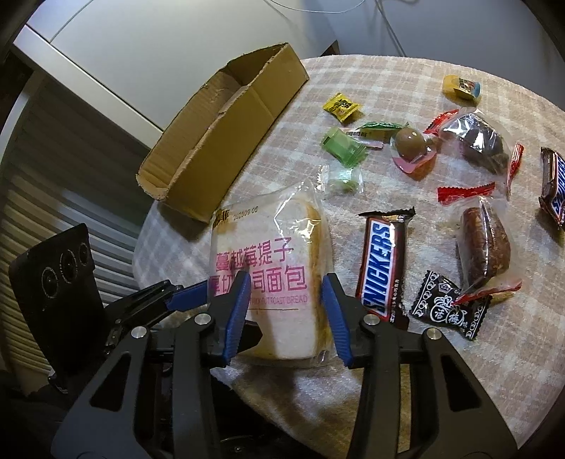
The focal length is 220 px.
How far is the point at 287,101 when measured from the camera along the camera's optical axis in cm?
24.6

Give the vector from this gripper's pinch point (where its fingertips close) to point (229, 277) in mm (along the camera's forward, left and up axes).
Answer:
(3, 36, 2)

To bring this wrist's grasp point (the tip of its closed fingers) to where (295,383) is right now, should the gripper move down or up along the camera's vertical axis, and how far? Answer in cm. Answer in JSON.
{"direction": "down", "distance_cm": 7.5}

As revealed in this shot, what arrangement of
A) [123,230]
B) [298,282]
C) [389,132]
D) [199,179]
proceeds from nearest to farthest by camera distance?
[298,282]
[389,132]
[199,179]
[123,230]

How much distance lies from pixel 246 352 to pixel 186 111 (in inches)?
13.94

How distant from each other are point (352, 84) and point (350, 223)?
177 millimetres

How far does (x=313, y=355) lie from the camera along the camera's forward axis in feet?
0.33

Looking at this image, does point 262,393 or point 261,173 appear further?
point 261,173

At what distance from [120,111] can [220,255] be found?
329 mm

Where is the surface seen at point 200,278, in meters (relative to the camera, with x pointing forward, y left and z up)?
(0.203, 0.085, -0.055)

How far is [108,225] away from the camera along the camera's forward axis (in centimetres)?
40.7

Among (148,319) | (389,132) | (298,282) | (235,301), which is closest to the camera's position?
(235,301)

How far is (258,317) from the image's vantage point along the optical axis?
116 mm

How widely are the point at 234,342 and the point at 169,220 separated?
25.9cm

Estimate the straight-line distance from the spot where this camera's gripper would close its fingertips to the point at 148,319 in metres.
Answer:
0.12

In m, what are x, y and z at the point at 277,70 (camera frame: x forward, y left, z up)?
(0.212, 0.008, 0.181)

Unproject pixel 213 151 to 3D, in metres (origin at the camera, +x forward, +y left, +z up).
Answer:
(0.197, 0.069, 0.070)

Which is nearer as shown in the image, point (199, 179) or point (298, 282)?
point (298, 282)

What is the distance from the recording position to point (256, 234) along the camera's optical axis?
0.13 metres

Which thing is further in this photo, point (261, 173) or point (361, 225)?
point (261, 173)

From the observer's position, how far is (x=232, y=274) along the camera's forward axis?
0.13 metres

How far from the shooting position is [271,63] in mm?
201

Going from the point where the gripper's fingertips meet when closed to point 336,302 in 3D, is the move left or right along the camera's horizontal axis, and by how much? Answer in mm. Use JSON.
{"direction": "right", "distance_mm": 22}

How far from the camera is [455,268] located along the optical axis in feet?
0.34

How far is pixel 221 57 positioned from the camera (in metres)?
0.34

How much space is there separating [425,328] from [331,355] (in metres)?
0.06

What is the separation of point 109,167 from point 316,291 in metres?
0.51
